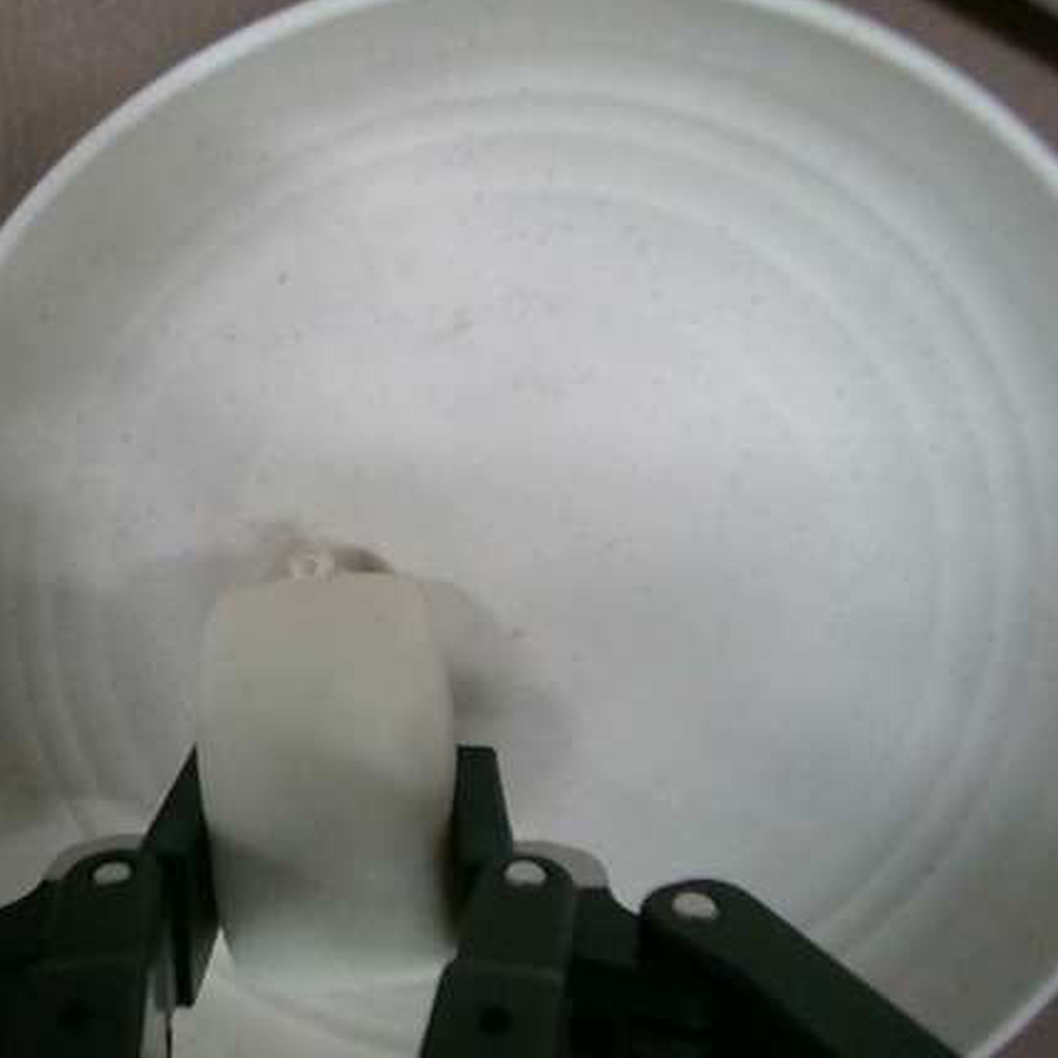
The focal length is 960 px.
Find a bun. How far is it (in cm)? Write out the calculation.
Location: (323, 774)
Opposite edges: (327, 573), (327, 987)
Span in pixels = 987 - 573 = 414 px
True span ~ 5.8 cm
Distance from the camera = focal length * true span / span in pixels = 960 * 5.8 / 414 = 13.4 cm
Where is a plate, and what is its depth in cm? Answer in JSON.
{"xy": [642, 365], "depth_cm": 15.1}
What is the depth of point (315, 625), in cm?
14.0
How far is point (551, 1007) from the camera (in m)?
0.088
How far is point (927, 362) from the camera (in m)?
0.149
